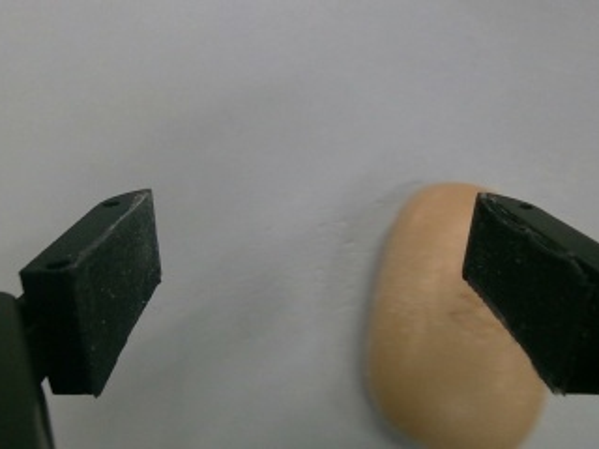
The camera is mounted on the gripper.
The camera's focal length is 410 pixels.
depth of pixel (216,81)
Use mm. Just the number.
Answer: 183
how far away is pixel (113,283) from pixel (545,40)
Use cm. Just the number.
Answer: 24.4
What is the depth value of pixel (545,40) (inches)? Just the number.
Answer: 8.6
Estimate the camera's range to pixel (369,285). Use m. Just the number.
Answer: 0.153
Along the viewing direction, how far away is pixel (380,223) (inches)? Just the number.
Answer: 6.4
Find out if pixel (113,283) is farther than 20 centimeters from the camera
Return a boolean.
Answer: false
